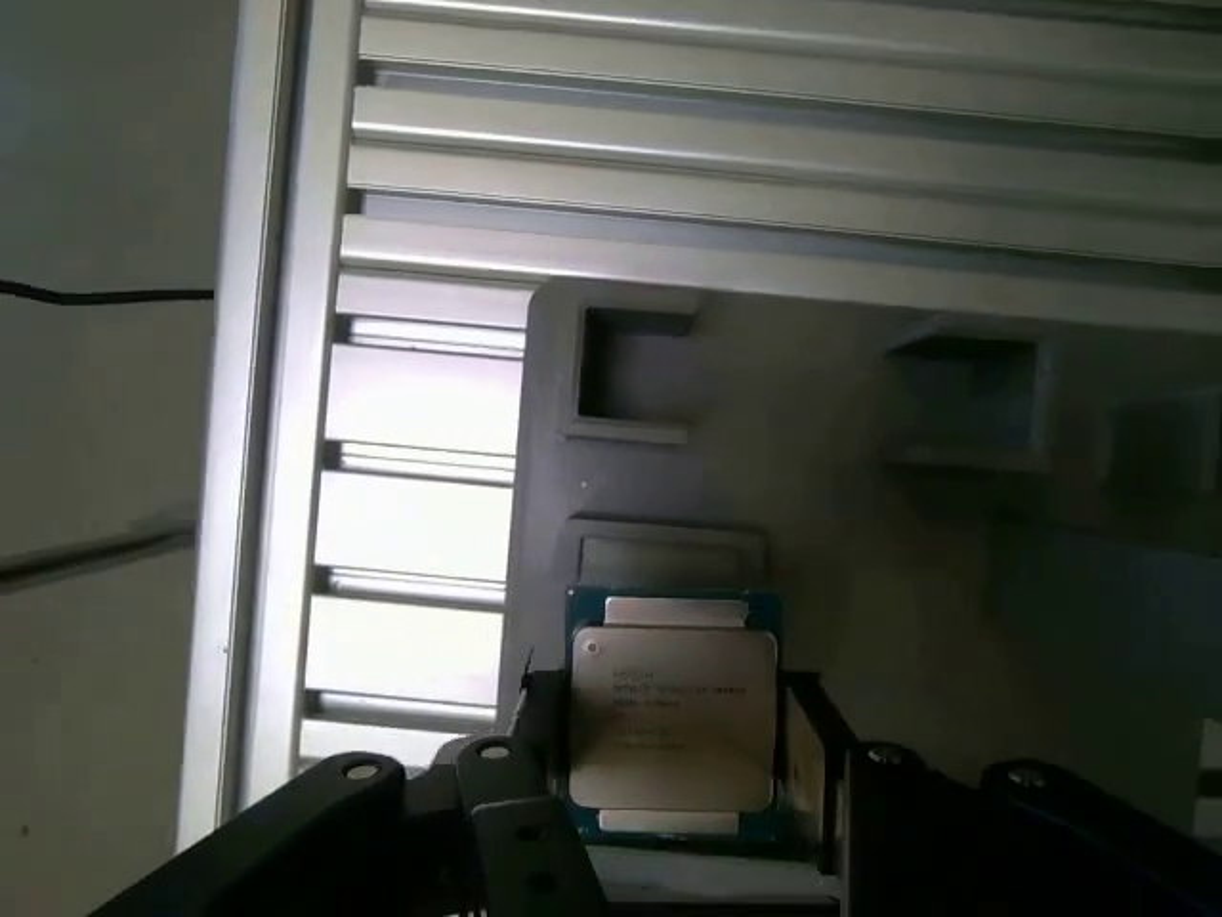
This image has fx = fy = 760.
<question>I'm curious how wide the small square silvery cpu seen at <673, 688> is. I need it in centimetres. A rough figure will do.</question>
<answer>Probably around 4cm.</answer>
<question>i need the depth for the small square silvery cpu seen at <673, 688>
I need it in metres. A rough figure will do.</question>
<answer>It's 0.15m away.</answer>
